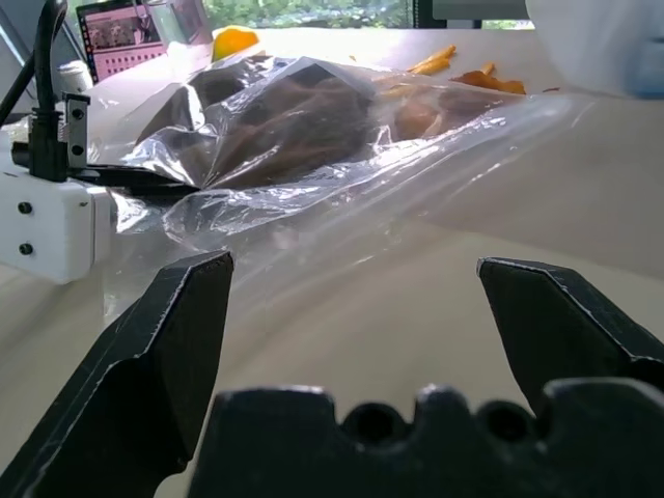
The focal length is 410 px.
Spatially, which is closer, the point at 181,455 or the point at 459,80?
the point at 181,455

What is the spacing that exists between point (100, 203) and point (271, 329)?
0.110 metres

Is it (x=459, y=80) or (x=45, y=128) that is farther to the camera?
(x=459, y=80)

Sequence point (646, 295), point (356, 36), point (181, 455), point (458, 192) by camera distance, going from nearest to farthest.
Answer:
point (181, 455) < point (646, 295) < point (458, 192) < point (356, 36)

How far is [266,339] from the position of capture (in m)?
0.192

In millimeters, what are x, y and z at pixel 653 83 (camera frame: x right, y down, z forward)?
(225, -113, 278)

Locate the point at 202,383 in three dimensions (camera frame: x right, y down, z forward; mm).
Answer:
(-23, 25, 75)

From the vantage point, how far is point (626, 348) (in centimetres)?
5.9

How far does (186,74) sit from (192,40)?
0.038m

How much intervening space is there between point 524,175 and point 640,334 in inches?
7.94

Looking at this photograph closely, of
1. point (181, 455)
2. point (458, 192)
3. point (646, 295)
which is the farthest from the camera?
point (458, 192)

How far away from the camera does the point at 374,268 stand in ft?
0.695

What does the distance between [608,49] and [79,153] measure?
33.9cm

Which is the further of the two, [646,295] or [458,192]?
[458,192]

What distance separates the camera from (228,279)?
0.097 metres

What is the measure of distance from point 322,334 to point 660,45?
28.6 cm

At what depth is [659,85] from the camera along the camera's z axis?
0.277 metres

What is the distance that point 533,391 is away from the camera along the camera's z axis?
3.09 inches

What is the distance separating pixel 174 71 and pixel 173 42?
0.034 meters

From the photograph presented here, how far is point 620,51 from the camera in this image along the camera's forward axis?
10.74 inches

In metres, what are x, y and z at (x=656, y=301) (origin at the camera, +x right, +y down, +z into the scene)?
(0.134, 0.022, 0.163)

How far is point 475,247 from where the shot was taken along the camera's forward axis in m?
0.208

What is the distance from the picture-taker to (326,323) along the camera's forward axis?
0.193 m
